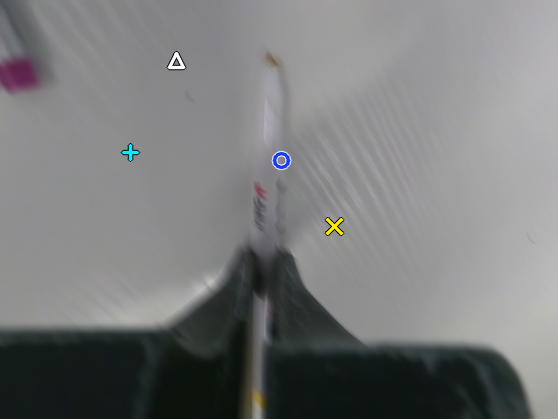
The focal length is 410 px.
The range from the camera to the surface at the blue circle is 0.137 m.
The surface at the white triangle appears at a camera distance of 0.124 m.
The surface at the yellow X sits 0.157 m from the camera.
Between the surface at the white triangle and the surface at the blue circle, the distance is 0.045 m.
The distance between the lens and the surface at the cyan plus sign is 0.130 m.
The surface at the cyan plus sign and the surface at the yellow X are 0.077 m apart.
